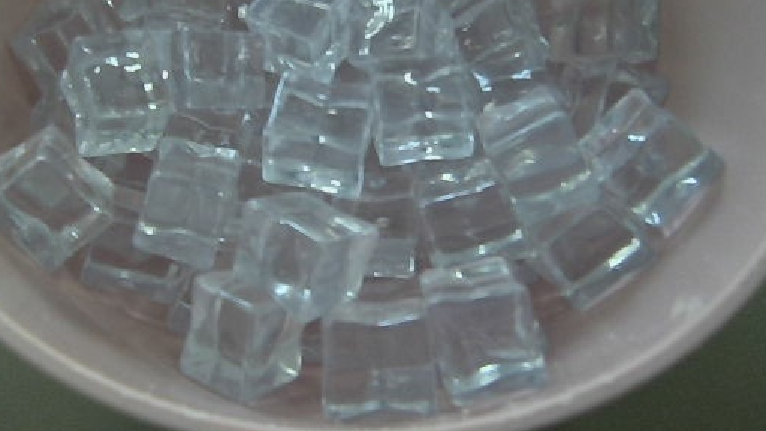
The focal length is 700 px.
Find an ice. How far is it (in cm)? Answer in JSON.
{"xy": [42, 196], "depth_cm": 16.7}
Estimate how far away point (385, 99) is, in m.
0.192
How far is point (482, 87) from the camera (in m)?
0.193
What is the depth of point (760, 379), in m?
0.201
